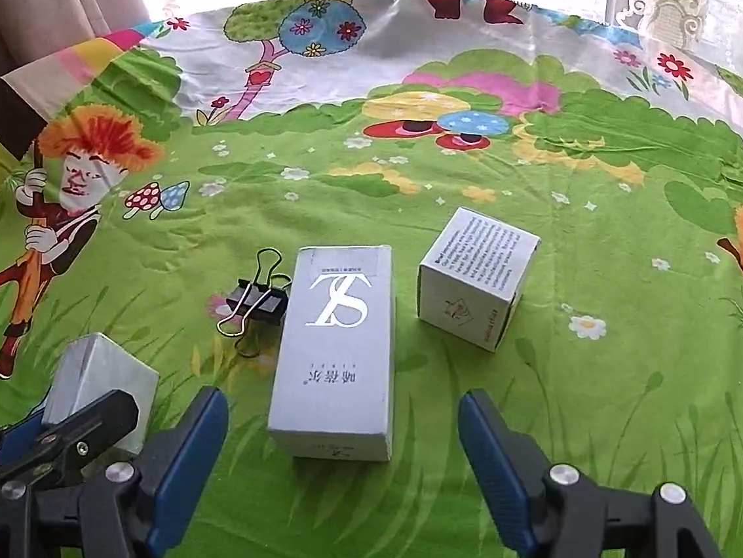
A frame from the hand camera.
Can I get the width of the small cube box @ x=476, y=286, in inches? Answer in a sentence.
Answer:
From the image, the width of the small cube box @ x=476, y=286 is estimated at 1.6 inches.
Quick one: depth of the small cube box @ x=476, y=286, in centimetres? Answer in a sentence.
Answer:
The estimated depth of the small cube box @ x=476, y=286 from the camera is 14.7 centimetres.
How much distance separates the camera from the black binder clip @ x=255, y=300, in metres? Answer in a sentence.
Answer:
The camera is separated from the black binder clip @ x=255, y=300 by 0.187 metres.
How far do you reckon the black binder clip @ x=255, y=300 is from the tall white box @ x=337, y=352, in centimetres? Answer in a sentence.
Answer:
The distance separating the black binder clip @ x=255, y=300 and the tall white box @ x=337, y=352 is roughly 6.0 centimetres.
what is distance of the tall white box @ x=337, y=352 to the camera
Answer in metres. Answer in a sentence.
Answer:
In this image, the depth of the tall white box @ x=337, y=352 is roughly 0.144 metres.
